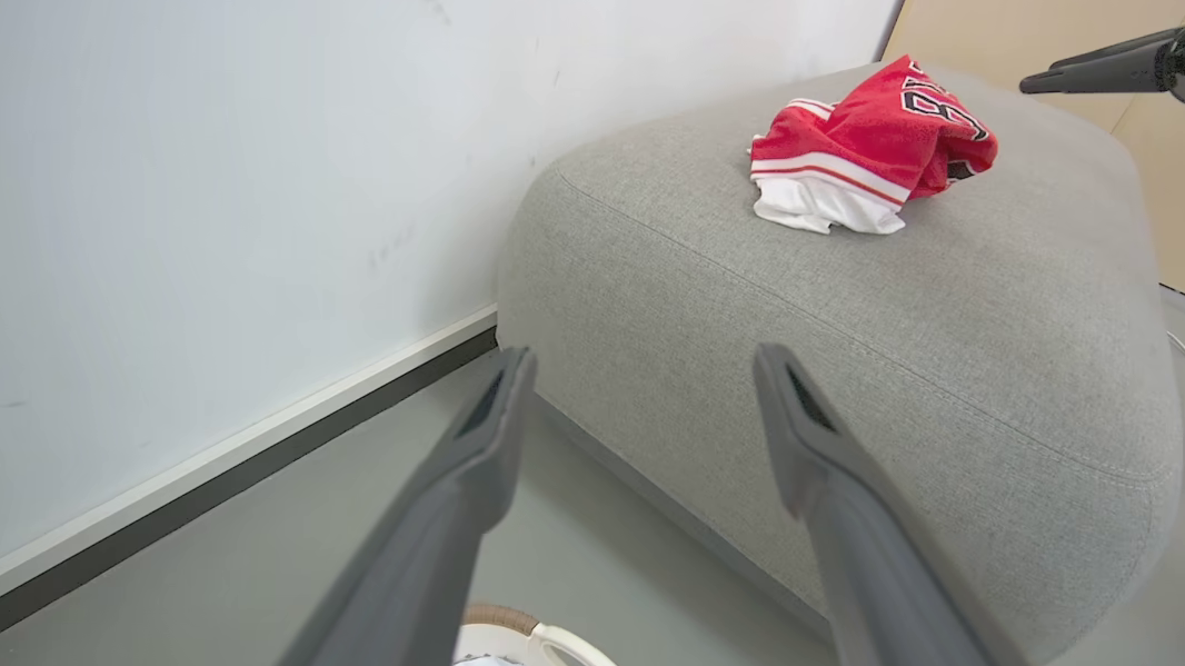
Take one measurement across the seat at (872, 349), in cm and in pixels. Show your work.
Actual span ≈ 55.7 cm
Edges: (497, 299), (1176, 391)
Apparent span = √((1176 − 497)² + (391 − 299)²) = 685 px
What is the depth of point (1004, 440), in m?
0.328
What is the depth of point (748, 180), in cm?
46.7
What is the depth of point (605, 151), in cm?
50.2
